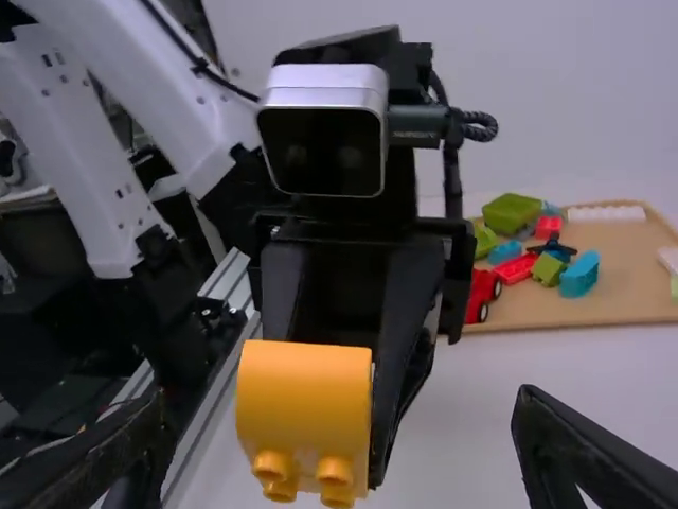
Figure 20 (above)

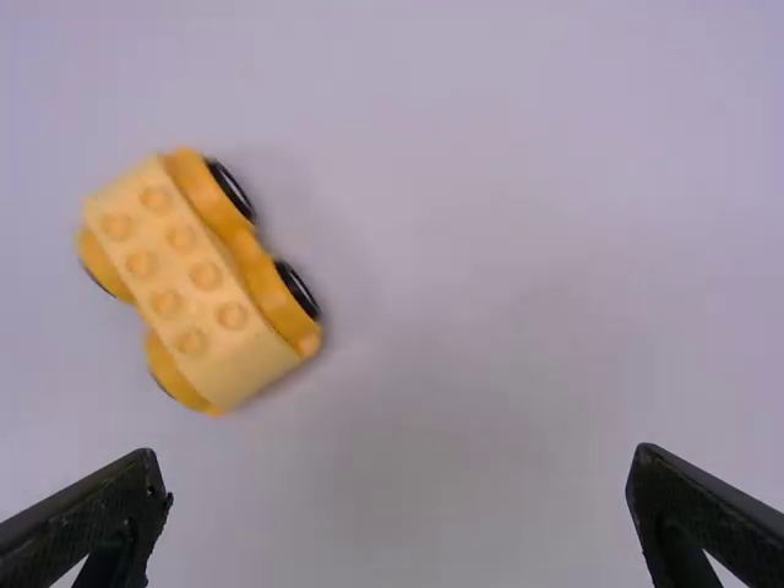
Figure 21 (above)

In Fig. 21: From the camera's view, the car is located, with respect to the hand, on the left.
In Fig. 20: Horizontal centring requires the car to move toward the left.
